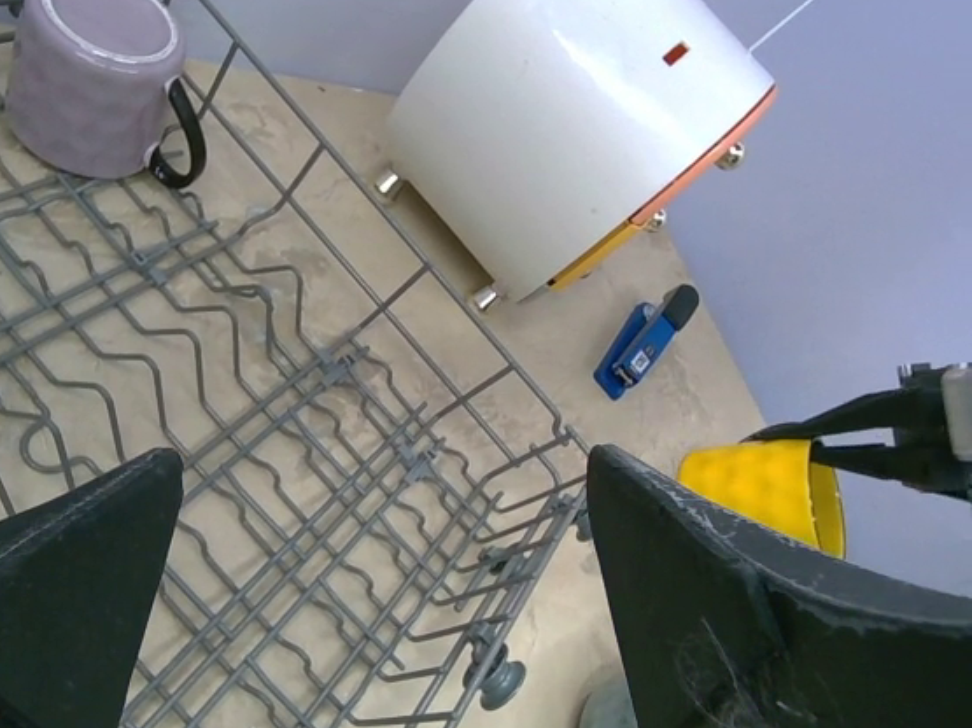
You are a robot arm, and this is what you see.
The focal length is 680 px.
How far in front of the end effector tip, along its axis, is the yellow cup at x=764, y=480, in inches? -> 5.4 inches.
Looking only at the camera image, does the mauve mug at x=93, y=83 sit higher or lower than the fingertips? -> Higher.
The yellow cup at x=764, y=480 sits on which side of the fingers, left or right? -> Right.
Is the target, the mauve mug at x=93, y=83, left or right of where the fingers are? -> Left.
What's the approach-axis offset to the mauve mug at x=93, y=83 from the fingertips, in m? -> 0.266 metres.
